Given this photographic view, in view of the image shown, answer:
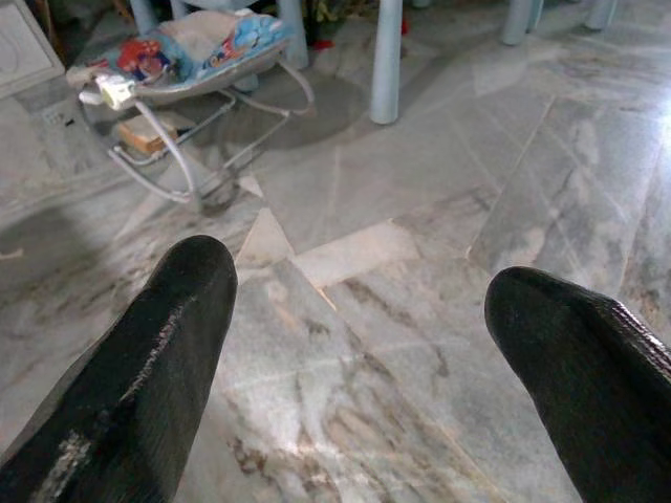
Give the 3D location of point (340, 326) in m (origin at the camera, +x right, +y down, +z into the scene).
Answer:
(0.002, 0.148, 0.840)

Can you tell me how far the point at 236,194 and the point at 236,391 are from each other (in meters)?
0.479

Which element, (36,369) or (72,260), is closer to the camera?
(36,369)

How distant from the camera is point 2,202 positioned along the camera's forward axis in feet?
3.461

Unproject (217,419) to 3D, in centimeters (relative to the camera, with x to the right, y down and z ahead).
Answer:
(-21.3, 29.6, 74.7)

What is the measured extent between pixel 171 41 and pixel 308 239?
25.33 inches

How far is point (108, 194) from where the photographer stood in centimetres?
105.7

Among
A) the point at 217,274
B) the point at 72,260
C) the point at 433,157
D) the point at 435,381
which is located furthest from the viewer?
the point at 433,157

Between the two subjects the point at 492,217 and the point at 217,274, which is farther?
the point at 492,217

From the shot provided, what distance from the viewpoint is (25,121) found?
124.0cm

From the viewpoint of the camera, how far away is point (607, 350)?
6.7 cm

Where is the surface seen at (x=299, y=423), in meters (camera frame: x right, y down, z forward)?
(-0.069, 0.300, 0.740)

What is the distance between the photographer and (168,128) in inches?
42.44

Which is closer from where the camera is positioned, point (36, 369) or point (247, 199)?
point (36, 369)

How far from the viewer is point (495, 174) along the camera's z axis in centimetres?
105.1

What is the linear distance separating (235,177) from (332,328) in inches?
18.90

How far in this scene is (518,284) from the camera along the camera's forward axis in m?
0.091

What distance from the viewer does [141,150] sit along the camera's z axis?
1.093 meters

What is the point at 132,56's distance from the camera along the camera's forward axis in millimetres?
1054

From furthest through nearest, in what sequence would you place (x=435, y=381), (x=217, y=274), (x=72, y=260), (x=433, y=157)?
(x=433, y=157) → (x=72, y=260) → (x=435, y=381) → (x=217, y=274)

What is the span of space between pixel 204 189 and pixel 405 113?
583 mm

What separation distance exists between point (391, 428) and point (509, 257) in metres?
0.437

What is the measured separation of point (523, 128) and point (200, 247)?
1220 mm
